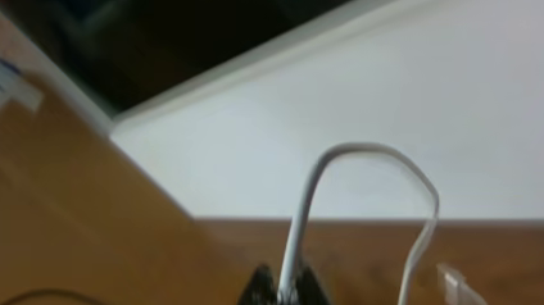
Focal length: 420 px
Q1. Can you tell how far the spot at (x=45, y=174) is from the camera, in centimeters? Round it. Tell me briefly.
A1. In this image, the depth of the spot at (x=45, y=174) is roughly 104 centimeters.

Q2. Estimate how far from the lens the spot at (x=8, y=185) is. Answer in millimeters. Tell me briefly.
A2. The z-distance from the camera to the spot at (x=8, y=185) is 983 millimeters.

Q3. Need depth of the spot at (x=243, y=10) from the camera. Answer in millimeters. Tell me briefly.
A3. In camera coordinates, the spot at (x=243, y=10) has a depth of 806 millimeters.

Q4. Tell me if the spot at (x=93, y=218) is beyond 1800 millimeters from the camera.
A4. No.

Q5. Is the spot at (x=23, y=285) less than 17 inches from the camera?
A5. No.

